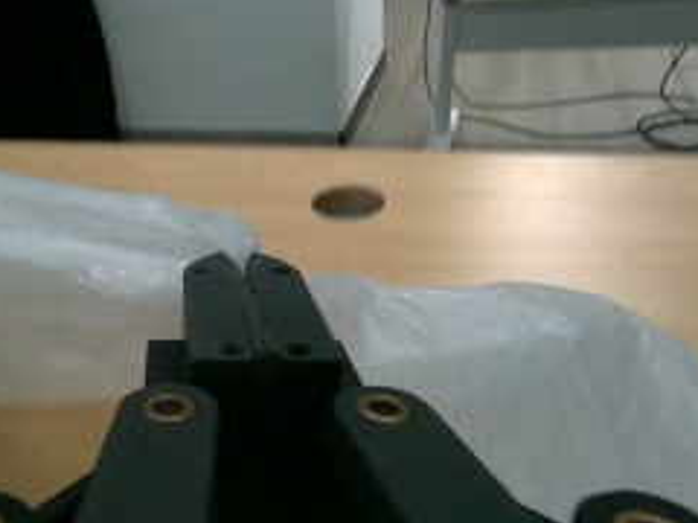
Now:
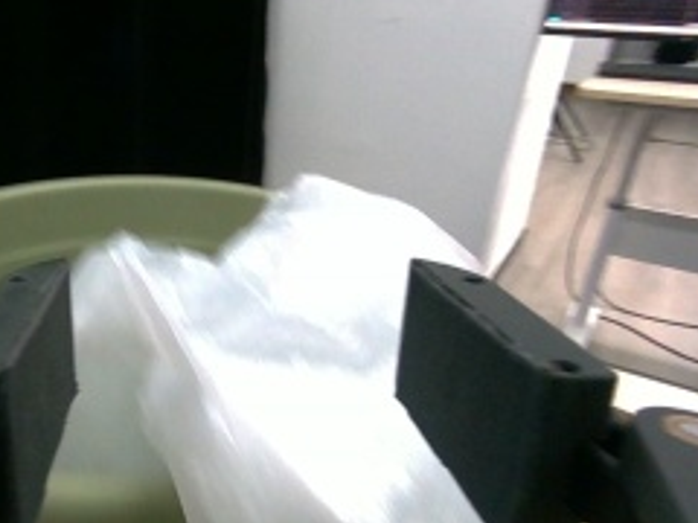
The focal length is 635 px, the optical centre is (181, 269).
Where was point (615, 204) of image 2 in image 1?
[448, 0]
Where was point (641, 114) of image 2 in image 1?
out of view
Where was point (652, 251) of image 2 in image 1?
[492, 38]
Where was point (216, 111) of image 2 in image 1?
[24, 0]
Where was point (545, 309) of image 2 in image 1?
[413, 122]
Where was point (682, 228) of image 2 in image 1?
[513, 7]
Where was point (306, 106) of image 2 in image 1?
out of view
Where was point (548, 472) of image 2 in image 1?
on the gripper
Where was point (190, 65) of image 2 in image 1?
out of view
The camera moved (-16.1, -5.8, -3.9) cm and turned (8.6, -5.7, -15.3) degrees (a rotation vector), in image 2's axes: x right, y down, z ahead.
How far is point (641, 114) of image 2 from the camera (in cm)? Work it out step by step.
In image 1: out of view, so can't triangulate
Depth ≈ 155.0 cm
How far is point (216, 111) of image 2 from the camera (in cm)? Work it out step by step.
In image 1: (24, 0)
Lens distortion: small
Without the rotation = (24, 0) rotated by (-8.6, 5.7, 15.3) degrees = (154, 87)
Disparity in x = 154 - 216 = -62 px
Pixels from centre = 154 - 181 = -27 px
Depth = (focal length * move right - pixels from centre * move ahead) / disparity = (635 * (-16.1) - (-27) * (-3.9)) / (-62) = (-10223.5 - 105.3) / (-62) = -10328.8 / (-62) = 166.6 cm
